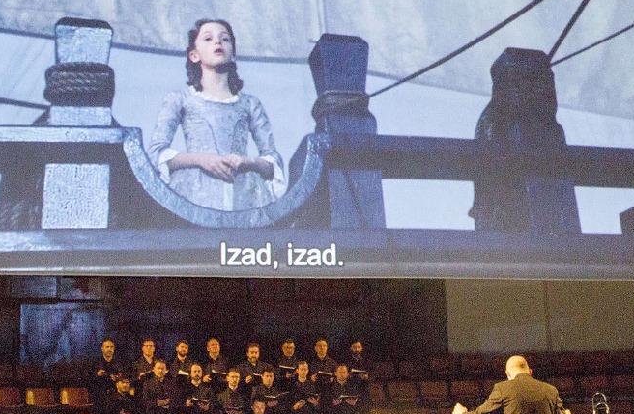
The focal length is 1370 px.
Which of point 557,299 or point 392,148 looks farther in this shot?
point 557,299

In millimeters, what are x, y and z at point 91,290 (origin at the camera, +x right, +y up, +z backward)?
(-2925, -1084, -17857)

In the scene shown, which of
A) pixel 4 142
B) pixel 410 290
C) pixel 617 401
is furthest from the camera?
pixel 410 290

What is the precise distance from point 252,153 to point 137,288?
9.38m

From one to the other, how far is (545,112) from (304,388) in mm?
5374

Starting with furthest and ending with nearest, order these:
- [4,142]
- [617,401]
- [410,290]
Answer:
[410,290]
[617,401]
[4,142]

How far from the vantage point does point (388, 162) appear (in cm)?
925

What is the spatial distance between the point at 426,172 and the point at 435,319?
850cm

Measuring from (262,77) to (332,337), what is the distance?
10.1 meters

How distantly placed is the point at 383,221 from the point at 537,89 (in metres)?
1.60

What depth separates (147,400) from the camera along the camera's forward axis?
13.5m

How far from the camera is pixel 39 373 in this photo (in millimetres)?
15503

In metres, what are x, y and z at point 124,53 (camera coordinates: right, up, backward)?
(-1.29, 1.03, -9.11)

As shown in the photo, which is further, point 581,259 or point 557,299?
point 557,299

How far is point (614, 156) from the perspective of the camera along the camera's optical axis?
9.65 m

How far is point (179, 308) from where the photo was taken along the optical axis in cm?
1834

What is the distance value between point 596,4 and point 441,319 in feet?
25.9

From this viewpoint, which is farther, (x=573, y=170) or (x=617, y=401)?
(x=617, y=401)

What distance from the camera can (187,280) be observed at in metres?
18.6

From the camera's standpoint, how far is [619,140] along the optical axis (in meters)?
9.73

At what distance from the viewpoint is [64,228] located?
8.66 meters

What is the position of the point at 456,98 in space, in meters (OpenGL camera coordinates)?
(0.98, 0.76, -9.56)

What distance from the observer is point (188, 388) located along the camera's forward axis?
563 inches
